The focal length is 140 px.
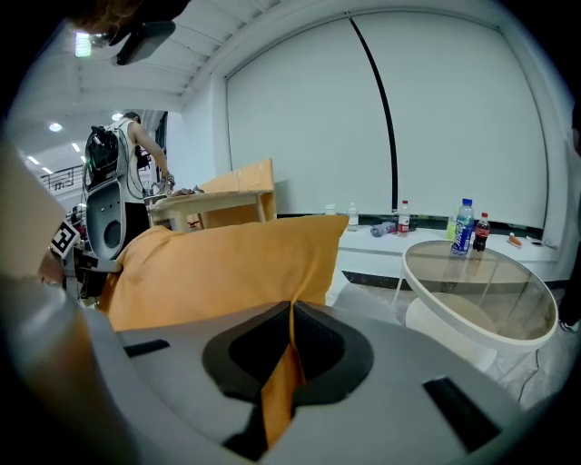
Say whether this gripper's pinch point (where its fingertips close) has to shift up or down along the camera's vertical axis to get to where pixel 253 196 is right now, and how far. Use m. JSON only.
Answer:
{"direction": "up", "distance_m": 0.345}

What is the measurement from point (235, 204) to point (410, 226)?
1233 mm

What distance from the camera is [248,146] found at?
135.3cm

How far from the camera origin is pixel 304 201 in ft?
4.006

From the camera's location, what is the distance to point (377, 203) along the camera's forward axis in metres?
0.920

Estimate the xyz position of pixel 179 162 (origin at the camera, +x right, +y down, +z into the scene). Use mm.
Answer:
(-2124, -1350, 1912)

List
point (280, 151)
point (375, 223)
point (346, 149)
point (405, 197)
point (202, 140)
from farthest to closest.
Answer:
point (202, 140) > point (280, 151) > point (375, 223) > point (346, 149) > point (405, 197)

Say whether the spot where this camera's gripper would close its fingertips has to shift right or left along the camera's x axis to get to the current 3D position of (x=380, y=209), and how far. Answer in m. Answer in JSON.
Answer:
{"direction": "right", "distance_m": 0.668}

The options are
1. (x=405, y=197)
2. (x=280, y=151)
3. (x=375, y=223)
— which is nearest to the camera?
(x=405, y=197)

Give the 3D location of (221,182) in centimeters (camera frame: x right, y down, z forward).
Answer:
(-78.3, -57.6, 133.6)

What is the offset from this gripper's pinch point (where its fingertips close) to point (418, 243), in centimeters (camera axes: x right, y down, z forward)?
(54.6, -1.3, 35.4)

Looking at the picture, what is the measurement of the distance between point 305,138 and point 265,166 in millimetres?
431

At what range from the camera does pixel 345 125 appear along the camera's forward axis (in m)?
0.846

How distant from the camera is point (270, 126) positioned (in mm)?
1146

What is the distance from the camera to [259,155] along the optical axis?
1318 mm

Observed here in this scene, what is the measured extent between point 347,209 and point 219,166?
5.065ft

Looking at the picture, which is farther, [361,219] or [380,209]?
[361,219]

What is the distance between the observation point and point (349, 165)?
93.6cm

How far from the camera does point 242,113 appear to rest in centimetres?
125.2

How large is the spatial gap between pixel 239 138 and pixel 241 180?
690 mm

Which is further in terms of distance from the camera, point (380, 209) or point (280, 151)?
point (280, 151)

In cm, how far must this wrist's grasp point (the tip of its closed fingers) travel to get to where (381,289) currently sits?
102.5

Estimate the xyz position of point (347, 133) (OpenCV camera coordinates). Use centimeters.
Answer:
(41.2, -77.9, 86.1)

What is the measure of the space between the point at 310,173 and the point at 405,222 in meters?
0.818

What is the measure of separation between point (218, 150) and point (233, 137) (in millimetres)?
254

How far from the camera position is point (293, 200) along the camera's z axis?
1.273 metres

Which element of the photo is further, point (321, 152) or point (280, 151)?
point (280, 151)
